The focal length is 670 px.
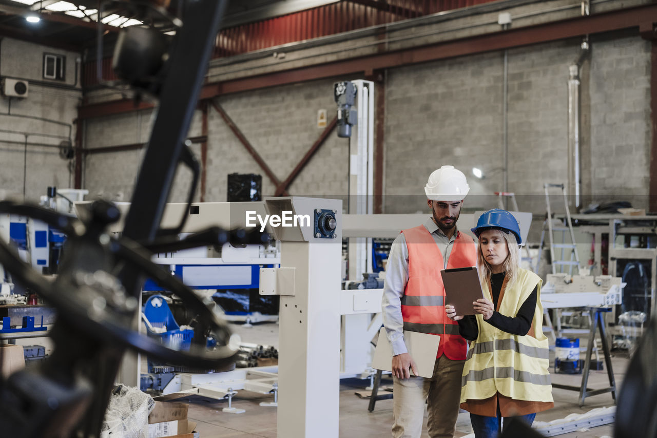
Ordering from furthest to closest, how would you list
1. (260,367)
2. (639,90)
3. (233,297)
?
(233,297) > (639,90) > (260,367)

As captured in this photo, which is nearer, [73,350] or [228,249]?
[73,350]

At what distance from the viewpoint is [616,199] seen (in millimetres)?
9727

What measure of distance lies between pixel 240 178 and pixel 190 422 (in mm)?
2859

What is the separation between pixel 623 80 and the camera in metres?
9.76

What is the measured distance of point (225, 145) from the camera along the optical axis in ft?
48.8

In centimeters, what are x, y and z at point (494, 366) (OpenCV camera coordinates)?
(72, 64, 290)

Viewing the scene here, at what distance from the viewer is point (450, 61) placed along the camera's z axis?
11.5m

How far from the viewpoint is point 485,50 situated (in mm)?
10859

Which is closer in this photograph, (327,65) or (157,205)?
(157,205)

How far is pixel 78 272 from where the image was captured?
913mm

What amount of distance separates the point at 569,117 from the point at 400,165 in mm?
3136

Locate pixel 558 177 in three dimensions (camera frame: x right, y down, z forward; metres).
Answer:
(3.50, -0.63, 10.23)

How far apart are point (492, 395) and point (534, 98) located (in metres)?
8.52

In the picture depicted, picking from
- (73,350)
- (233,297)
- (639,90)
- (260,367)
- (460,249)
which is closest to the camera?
(73,350)

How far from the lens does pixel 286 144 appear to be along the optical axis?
13742 millimetres

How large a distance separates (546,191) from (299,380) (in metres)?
7.47

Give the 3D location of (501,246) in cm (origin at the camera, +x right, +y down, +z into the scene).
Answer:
(76, 12, 296)

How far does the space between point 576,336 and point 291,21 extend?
8.36 meters

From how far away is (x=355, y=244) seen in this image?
7.06 m

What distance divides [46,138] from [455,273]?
16.6m

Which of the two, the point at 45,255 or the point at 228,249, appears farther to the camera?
the point at 45,255

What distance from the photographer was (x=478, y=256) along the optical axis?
3092mm
